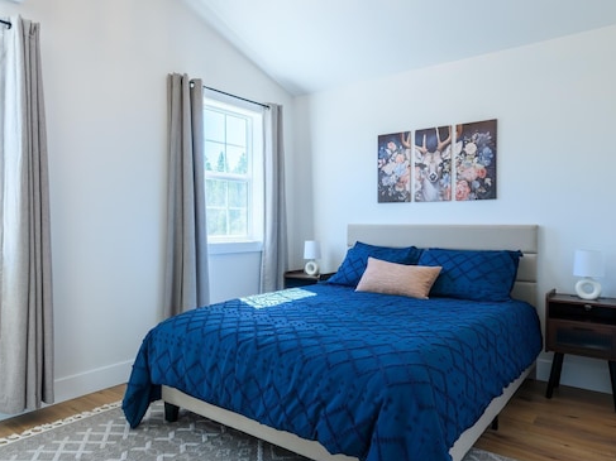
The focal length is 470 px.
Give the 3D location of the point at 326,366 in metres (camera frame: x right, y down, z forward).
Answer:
(0.07, 0.54, 1.84)

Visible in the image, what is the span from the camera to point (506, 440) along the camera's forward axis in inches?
98.3

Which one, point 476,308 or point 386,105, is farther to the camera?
point 386,105

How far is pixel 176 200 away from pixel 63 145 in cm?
87

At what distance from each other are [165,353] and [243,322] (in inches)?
18.2

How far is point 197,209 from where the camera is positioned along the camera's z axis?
3616 mm

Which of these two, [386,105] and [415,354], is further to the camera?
[386,105]

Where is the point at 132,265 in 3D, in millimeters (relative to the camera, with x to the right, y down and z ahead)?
(-1280, 258, 3344)

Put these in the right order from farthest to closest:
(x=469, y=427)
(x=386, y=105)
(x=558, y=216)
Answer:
(x=386, y=105)
(x=558, y=216)
(x=469, y=427)

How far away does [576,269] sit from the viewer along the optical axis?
311 centimetres

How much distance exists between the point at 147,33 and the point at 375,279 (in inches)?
97.4

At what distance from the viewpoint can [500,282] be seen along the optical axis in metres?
3.28

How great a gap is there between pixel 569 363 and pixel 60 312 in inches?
136

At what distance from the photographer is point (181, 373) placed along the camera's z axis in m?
2.31

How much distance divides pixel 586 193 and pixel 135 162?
315 centimetres

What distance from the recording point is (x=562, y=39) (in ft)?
11.3

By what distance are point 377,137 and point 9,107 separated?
9.39 feet

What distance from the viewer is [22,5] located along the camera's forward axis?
2.73 meters

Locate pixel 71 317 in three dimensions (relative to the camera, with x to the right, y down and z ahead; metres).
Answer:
(-1.55, 0.57, 2.98)

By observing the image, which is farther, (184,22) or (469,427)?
(184,22)

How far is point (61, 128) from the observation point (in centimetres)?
291

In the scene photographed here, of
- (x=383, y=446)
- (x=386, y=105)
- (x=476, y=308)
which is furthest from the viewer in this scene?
(x=386, y=105)

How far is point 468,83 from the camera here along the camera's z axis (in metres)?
3.80
